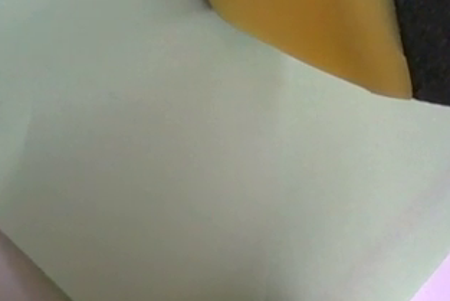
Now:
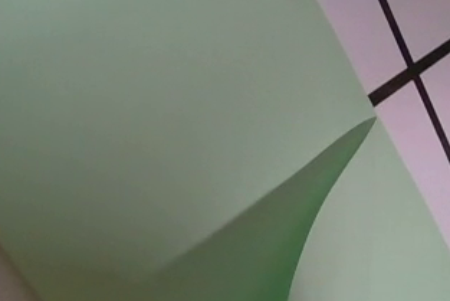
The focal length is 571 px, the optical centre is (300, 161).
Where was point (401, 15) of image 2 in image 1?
out of view
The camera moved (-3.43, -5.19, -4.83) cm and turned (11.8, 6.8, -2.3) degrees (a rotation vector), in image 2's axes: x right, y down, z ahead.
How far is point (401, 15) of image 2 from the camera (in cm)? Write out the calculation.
Match in image 1: out of view, so can't triangulate
Depth: about 17.6 cm
